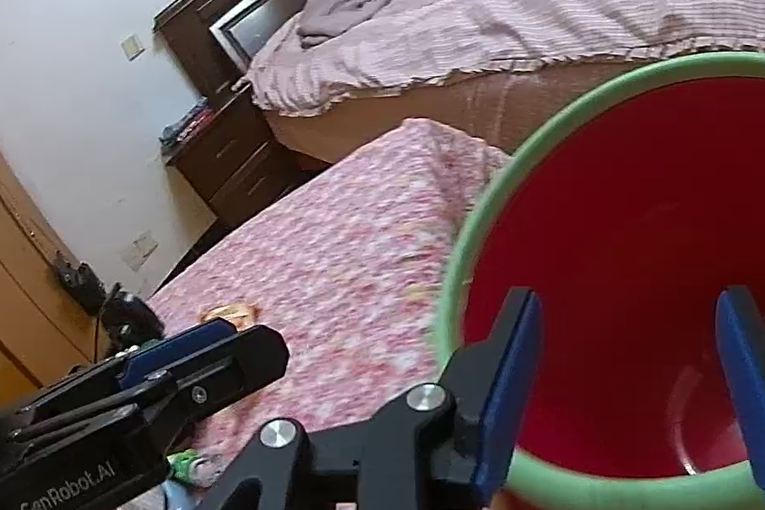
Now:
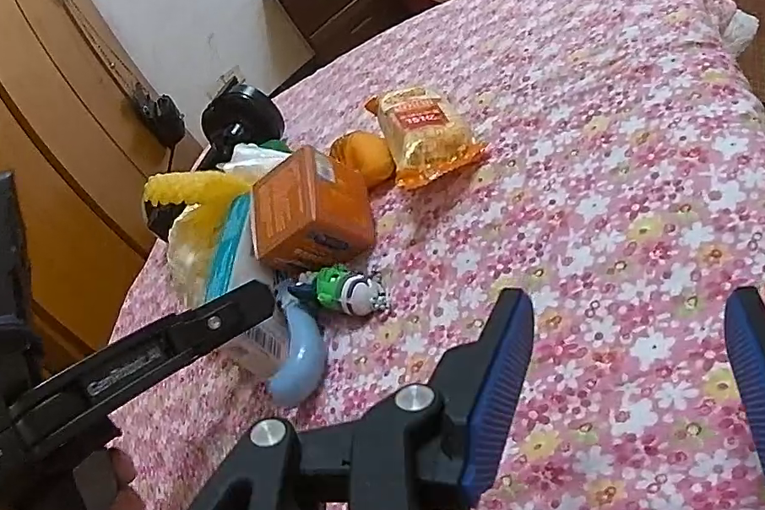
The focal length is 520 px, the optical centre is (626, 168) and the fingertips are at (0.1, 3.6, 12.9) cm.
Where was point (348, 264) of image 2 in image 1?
[195, 449]
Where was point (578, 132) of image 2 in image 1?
[325, 347]
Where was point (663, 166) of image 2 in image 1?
[364, 378]
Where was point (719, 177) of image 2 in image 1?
[393, 388]
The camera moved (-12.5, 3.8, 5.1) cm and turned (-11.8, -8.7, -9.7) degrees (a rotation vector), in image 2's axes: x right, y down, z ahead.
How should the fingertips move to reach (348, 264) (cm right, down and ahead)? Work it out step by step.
In image 1: (195, 449)
Lens distortion: too large to triangulate
Depth by eye ~ 23.4 cm
Right of the camera ~ -14.1 cm
Down from the camera ~ 4.9 cm
Offset = (right, down, depth) - fingertips = (-14.1, 4.9, 23.4) - (0.1, 3.6, 12.9) = (-14.2, 1.3, 10.5) cm
If I closed now, would that point be between the fingertips? no
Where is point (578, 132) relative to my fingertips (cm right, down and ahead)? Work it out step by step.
In image 1: (325, 347)
Lens distortion: too large to triangulate
Depth by eye ~ 24.5 cm
Right of the camera = (x - centre x) * depth / focal length = (578 - 626) * 24.5 / 520 = -2.3 cm
Down from the camera = (y - centre y) * depth / focal length = (132 - 168) * 24.5 / 520 = -1.7 cm
Offset = (right, down, depth) - fingertips = (-2.3, -1.7, 24.5) - (0.1, 3.6, 12.9) = (-2.4, -5.3, 11.6) cm
If I closed now, would that point be between the fingertips? no
